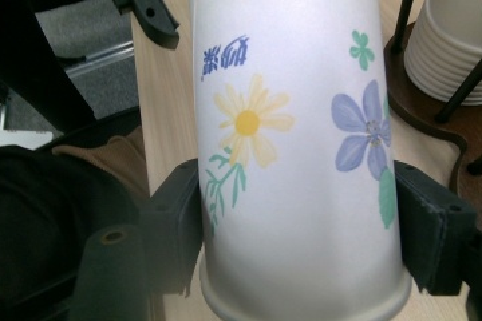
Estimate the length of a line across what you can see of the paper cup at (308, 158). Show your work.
Physical size: about 4.2 cm
Opposite edges: (200, 162), (390, 156)
Size in the image = sqrt((390 - 200)^2 + (162 - 156)^2) = 190 px
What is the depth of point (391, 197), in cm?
6.2
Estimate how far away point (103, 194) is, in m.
0.288
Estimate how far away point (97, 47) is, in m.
1.272
